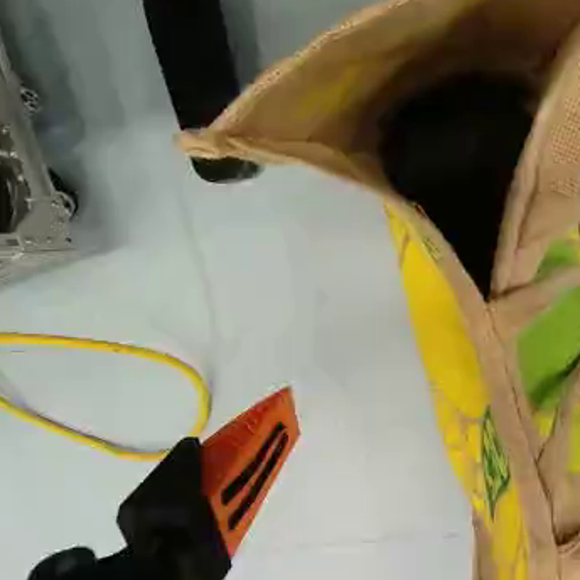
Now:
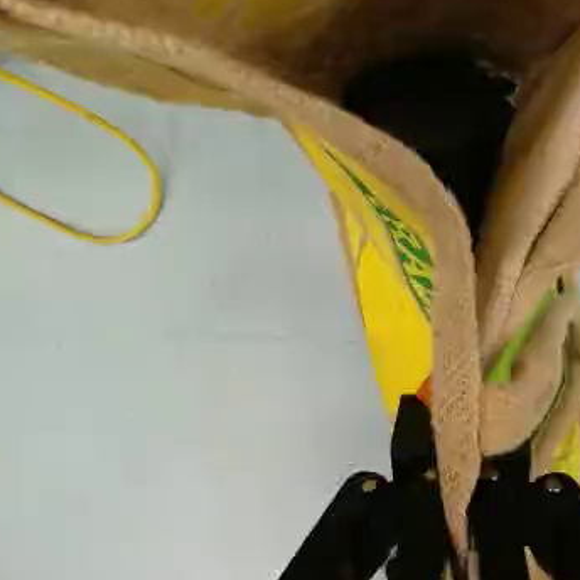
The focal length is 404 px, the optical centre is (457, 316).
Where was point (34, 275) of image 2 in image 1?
[88, 500]
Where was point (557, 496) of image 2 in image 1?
on the gripper
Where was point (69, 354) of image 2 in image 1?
hidden
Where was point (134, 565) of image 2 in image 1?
out of view
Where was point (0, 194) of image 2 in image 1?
[41, 420]
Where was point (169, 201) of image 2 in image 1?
[217, 398]
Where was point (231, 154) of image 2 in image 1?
[280, 344]
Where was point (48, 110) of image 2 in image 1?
[74, 327]
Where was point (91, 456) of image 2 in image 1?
out of view
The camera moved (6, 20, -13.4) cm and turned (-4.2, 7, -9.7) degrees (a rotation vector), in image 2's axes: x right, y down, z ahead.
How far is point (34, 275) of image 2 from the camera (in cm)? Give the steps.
In image 1: (88, 500)
Lens distortion: too large to triangulate
Depth ≈ 66.0 cm
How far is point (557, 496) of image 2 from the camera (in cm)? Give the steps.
In image 1: it moves with the camera, so can't triangulate
Depth ≈ 12.1 cm
